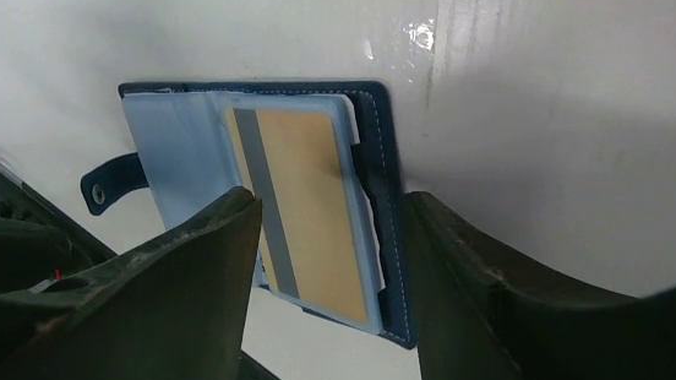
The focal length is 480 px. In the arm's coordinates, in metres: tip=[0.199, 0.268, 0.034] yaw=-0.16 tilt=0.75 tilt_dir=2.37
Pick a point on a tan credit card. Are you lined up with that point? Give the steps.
Tan credit card: pixel (284, 148)
Where the gripper would land if it went straight down: (358, 177)
Error right in the picture ≈ -0.032 m
Error up in the picture ≈ 0.001 m
Picture right, in the arm's axes = (cos(yaw), sin(yaw)) = (cos(-0.16), sin(-0.16)) = (0.987, -0.159)
Picture up, in the arm's axes = (-sin(yaw), cos(yaw)) = (0.159, 0.987)
Move = error right × picture right + error up × picture up = -0.032 × (0.987, -0.159) + 0.001 × (0.159, 0.987) = (-0.031, 0.006) m
Target = tip + move = (0.199, 0.268) + (-0.031, 0.006) = (0.168, 0.274) m
Distance to move = √((-0.031)² + 0.006²) = 0.032 m
Lined up (within 0.02 m)? 0.032 ≥ 0.02, so no
